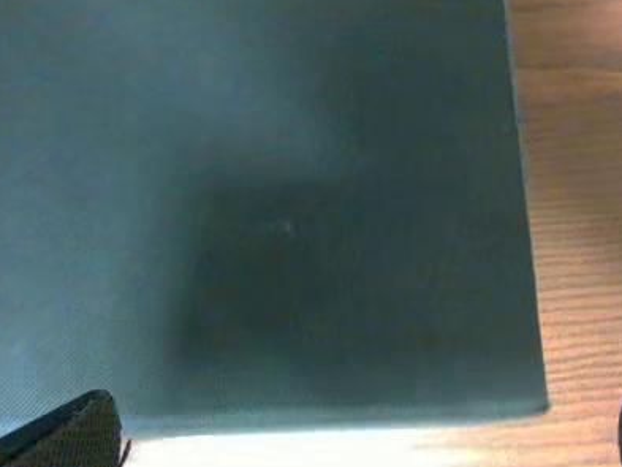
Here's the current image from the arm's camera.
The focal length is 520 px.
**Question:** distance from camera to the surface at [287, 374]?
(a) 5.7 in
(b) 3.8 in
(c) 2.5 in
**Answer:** (a)

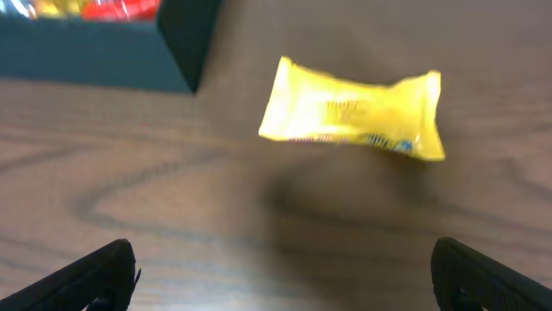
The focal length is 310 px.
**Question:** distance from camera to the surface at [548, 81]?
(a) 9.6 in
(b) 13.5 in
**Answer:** (a)

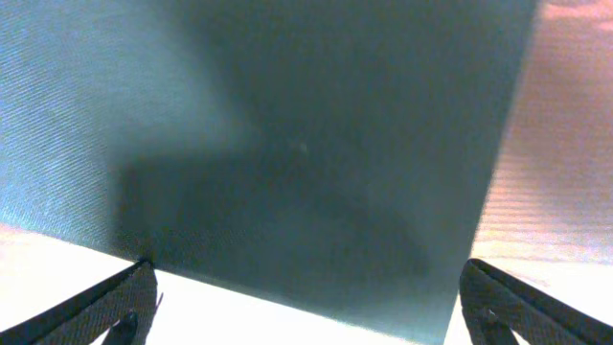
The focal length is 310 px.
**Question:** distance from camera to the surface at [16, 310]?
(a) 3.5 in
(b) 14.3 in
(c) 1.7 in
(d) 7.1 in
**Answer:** (d)

